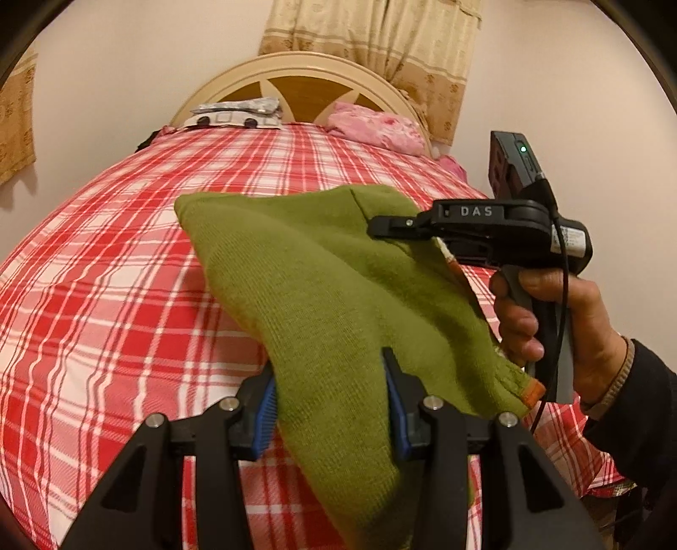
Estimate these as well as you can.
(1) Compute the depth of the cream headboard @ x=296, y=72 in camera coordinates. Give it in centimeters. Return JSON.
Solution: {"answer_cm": 121.5}
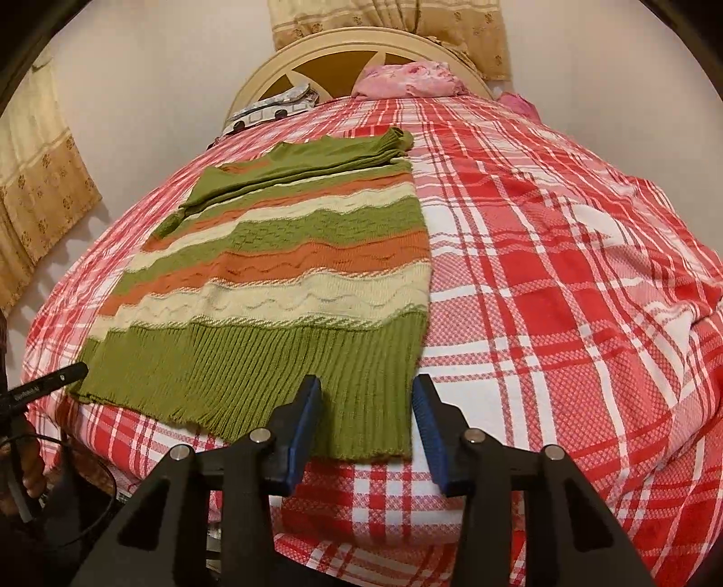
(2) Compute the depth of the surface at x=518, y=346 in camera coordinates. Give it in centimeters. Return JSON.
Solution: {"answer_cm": 12.7}
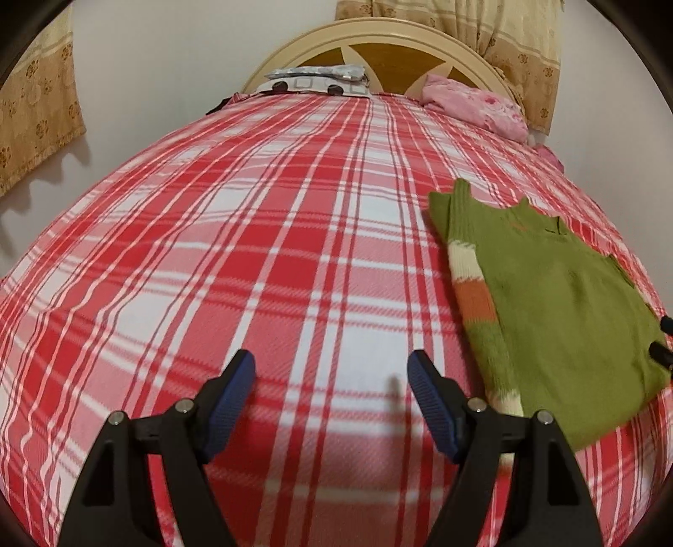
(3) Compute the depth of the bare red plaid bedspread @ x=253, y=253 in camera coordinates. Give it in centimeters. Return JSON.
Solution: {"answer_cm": 20.1}
